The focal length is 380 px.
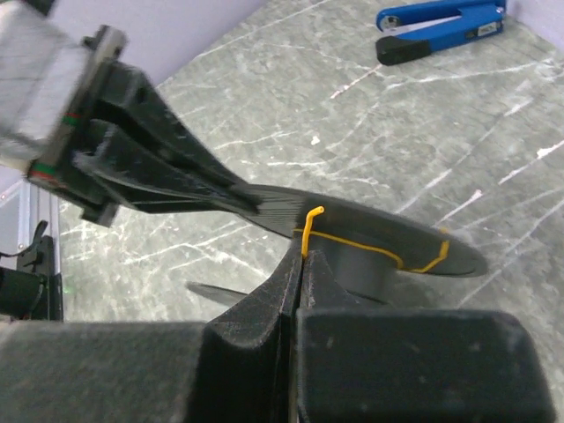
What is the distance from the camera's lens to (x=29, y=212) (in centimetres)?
72.6

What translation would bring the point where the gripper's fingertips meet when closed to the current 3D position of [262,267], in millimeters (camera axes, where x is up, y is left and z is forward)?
(-46, 32, 294)

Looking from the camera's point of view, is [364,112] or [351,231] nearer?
[351,231]

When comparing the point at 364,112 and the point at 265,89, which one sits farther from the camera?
the point at 265,89

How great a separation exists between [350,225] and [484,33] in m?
0.343

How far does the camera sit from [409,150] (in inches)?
16.16

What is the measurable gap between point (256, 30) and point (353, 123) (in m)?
0.290

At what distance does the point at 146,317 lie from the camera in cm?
49.6

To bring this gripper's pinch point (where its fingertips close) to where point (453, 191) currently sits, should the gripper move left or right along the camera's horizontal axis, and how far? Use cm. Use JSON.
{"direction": "right", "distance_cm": 16.2}

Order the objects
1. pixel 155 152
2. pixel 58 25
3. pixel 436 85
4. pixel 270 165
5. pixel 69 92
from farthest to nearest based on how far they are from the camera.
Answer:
pixel 58 25 → pixel 270 165 → pixel 436 85 → pixel 155 152 → pixel 69 92

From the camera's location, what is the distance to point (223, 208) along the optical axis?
0.262 meters

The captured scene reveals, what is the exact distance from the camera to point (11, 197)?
0.783m

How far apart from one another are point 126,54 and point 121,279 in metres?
0.384

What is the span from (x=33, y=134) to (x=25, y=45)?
0.084ft

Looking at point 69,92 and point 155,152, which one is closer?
point 69,92

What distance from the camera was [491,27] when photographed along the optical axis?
0.405 m

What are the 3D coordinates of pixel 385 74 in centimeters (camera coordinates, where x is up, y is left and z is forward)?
(17.3, -13.1, 46.9)

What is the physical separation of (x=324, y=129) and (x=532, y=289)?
0.293m

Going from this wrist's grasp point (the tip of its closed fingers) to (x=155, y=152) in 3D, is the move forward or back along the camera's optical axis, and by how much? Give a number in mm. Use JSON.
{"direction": "forward", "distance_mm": 61}

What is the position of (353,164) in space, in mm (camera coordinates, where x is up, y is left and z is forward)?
(55, -85, 439)

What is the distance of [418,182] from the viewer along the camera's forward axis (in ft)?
1.280

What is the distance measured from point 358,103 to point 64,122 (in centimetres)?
36.7

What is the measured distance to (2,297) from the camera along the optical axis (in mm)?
554

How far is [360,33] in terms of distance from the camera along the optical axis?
0.519m

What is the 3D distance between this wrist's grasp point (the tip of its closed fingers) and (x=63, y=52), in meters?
0.106

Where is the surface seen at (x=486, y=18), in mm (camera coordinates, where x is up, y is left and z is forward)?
(216, -228, 400)

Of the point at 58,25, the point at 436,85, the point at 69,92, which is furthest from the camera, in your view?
the point at 58,25
